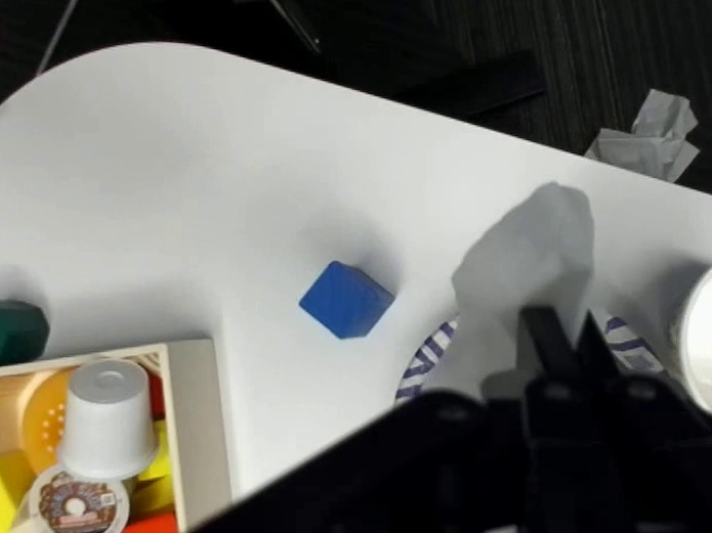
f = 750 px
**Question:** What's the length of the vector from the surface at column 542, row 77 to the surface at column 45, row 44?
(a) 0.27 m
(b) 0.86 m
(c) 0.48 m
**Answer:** b

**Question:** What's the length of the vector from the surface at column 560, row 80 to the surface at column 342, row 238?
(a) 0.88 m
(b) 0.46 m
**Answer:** a

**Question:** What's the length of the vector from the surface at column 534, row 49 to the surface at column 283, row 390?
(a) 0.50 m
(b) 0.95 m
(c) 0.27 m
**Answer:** b

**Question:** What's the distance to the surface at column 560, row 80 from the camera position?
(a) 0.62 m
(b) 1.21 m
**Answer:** b

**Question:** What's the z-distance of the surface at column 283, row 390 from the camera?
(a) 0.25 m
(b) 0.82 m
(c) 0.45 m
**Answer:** c

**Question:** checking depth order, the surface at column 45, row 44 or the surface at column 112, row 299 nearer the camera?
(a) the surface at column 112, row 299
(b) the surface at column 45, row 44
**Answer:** a

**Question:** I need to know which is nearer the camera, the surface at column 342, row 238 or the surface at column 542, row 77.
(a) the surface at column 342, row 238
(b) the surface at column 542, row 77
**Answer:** a

